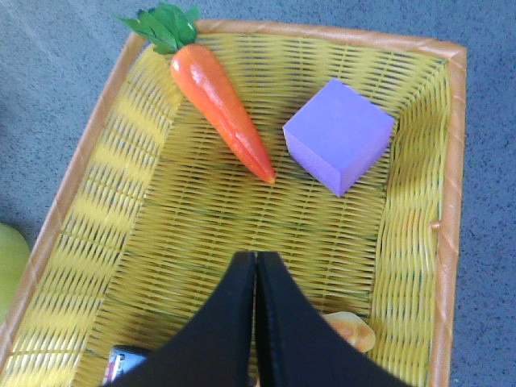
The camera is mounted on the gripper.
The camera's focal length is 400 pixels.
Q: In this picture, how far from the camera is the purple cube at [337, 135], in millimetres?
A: 300 mm
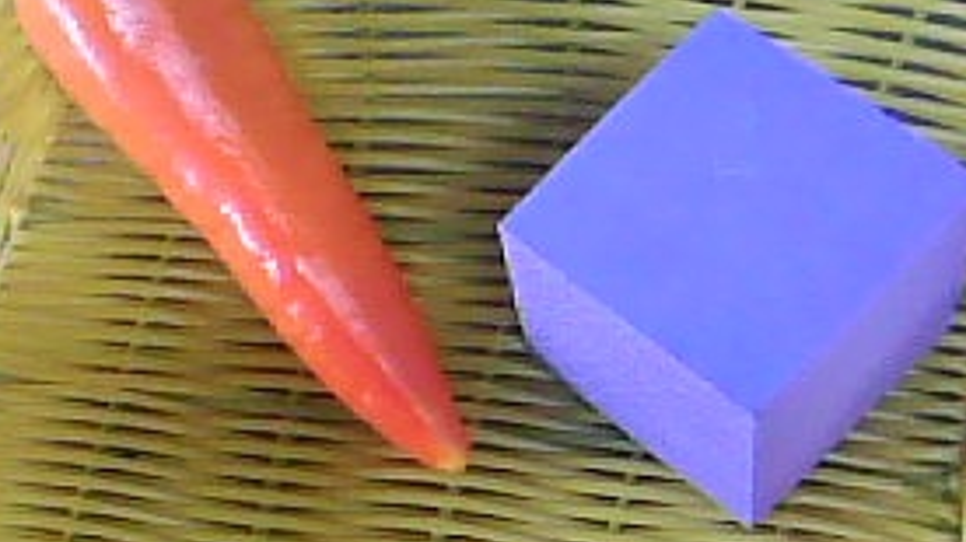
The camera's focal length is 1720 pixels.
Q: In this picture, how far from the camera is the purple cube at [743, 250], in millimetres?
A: 300 mm
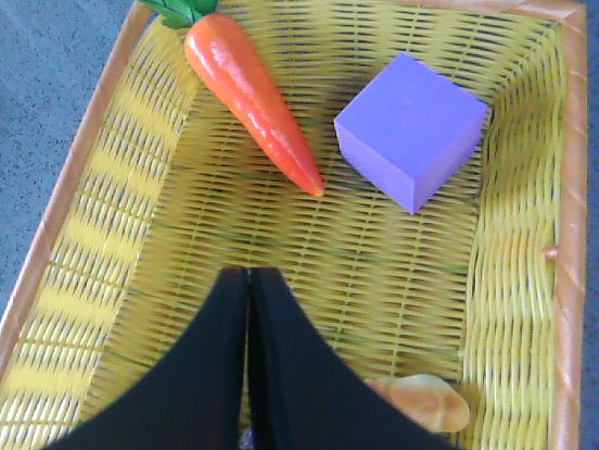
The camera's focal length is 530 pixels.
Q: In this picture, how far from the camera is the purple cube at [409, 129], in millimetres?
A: 300 mm
